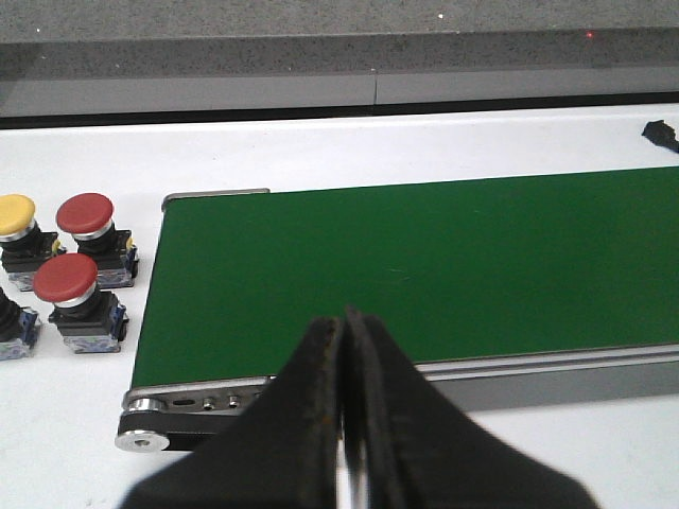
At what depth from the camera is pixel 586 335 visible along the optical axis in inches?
12.12

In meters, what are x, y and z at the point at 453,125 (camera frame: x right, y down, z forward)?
(0.122, -0.114, 0.564)

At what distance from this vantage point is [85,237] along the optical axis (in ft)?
1.206

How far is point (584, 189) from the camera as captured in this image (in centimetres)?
39.4

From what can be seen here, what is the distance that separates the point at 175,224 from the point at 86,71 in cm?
24.8

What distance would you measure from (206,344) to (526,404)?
209 millimetres

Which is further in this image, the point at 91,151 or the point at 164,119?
the point at 164,119

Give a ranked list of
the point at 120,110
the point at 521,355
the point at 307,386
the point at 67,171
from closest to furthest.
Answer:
the point at 307,386 → the point at 521,355 → the point at 67,171 → the point at 120,110

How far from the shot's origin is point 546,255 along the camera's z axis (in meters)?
0.350

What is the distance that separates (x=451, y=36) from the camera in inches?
19.98

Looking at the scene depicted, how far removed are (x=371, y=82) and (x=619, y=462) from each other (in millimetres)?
400

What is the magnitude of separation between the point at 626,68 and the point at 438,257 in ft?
1.236

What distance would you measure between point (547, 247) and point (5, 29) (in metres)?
0.526

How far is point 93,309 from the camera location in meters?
0.351

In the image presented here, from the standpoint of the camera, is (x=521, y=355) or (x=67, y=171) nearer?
(x=521, y=355)

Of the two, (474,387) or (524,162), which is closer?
(474,387)

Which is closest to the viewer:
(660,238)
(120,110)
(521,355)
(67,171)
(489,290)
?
(521,355)

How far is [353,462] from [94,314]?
0.300 m

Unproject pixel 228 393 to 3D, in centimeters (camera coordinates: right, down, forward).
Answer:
(-6.2, 9.0, 28.9)

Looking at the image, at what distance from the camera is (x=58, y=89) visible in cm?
53.2

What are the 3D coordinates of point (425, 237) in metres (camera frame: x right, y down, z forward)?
(0.059, 0.004, 0.361)

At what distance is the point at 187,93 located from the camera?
0.546m

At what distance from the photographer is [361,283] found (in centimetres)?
33.5
